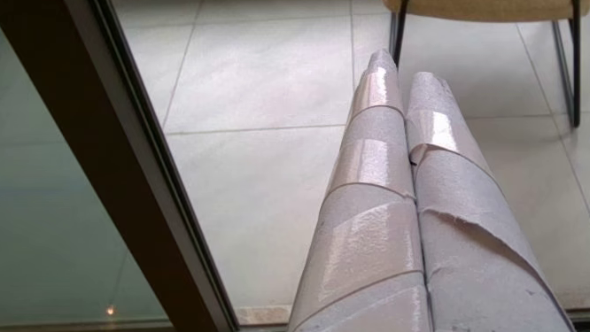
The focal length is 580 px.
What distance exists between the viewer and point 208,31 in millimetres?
2128

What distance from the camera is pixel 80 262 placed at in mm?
1011

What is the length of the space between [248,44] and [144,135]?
4.253 ft

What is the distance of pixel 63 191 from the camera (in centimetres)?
86.5

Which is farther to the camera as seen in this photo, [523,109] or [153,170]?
[523,109]

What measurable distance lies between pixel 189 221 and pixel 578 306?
86.7cm

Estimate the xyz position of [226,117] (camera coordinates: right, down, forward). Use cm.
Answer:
(-20.5, -15.0, 181.3)

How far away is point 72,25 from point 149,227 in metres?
0.360

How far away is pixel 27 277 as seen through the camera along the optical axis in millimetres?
1063

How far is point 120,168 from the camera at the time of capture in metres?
0.802

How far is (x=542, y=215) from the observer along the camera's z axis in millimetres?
1426

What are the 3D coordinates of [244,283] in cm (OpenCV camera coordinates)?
(-11.6, 28.1, 140.9)

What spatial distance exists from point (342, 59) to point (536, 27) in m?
0.712

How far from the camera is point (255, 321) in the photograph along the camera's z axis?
1.311m

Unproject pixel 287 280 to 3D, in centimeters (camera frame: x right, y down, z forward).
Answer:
(-1.3, 27.1, 139.1)

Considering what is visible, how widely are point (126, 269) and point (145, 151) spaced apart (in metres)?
0.291

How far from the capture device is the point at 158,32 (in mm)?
2143

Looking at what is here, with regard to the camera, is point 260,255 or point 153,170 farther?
point 260,255

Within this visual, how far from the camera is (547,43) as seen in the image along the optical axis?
6.245 ft

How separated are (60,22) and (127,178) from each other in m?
0.251
